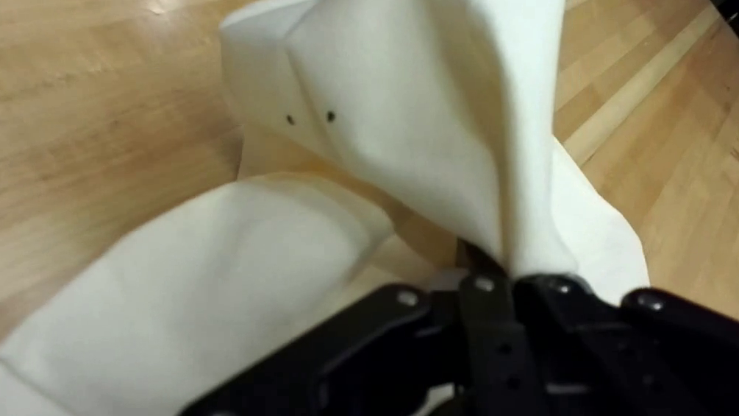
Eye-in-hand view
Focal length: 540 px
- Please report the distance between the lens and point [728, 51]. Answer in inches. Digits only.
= 33.3
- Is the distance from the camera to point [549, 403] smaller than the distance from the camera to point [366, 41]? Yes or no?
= Yes
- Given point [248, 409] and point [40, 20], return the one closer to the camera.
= point [248, 409]
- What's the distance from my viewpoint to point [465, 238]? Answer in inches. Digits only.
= 6.0
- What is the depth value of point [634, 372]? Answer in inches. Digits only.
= 3.5
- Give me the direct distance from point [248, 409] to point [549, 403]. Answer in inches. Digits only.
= 1.9
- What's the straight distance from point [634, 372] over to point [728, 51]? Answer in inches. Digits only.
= 38.2
